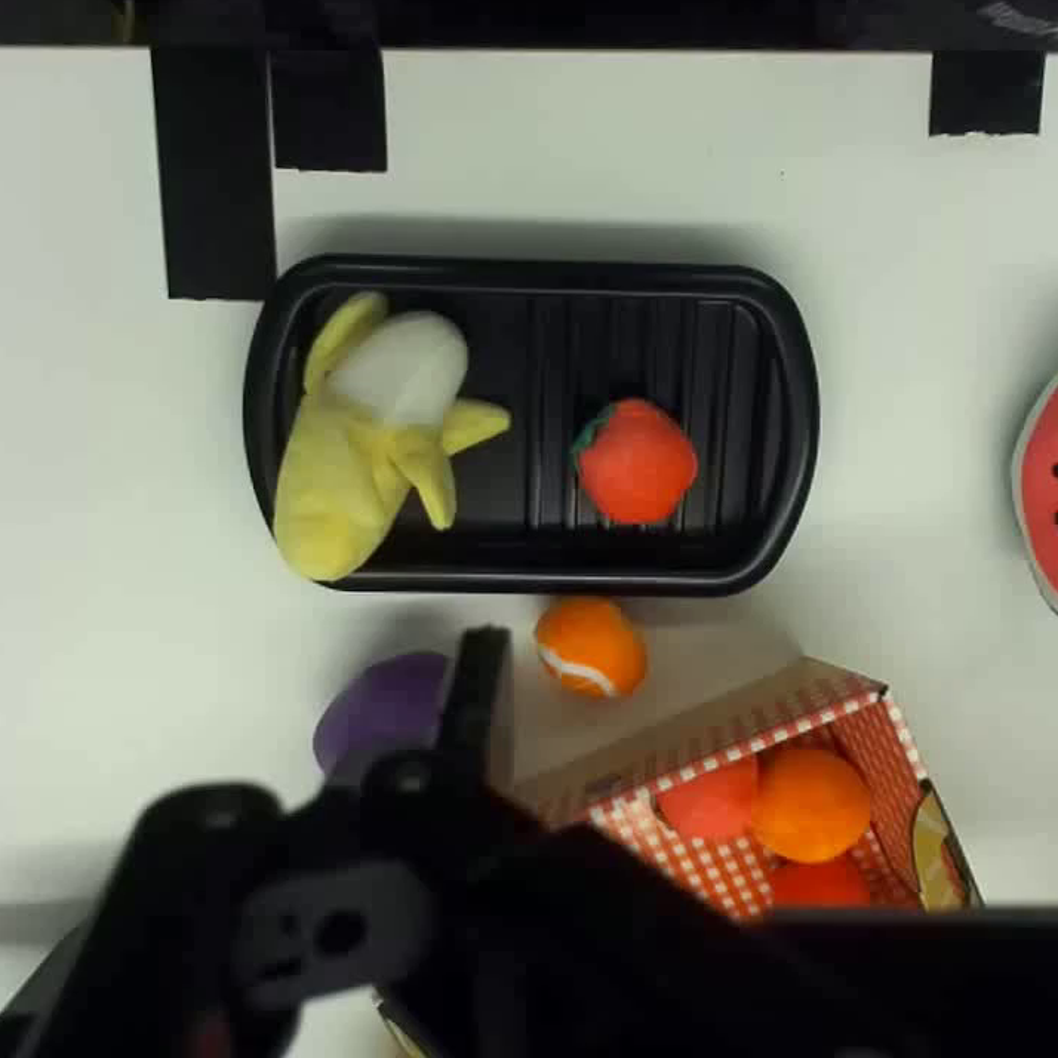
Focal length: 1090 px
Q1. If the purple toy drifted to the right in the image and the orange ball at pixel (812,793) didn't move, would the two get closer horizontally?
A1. yes

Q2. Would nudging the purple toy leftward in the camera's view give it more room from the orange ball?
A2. yes

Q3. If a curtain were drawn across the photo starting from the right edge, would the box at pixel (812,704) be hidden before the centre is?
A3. yes

